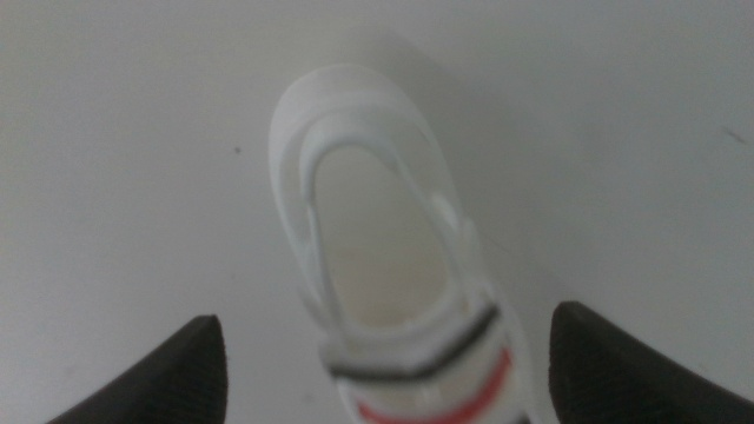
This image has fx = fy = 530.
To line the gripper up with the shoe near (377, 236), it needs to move 0.5 centimetres to the left.
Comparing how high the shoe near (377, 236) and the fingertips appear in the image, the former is higher.
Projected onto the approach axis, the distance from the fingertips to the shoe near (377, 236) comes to 4.9 centimetres.
